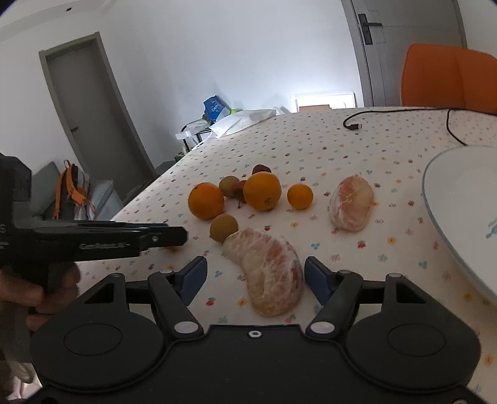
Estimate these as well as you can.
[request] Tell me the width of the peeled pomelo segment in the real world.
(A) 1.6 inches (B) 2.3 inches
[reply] (A) 1.6 inches
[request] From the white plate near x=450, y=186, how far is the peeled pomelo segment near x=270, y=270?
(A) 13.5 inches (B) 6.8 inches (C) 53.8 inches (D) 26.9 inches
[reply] (B) 6.8 inches
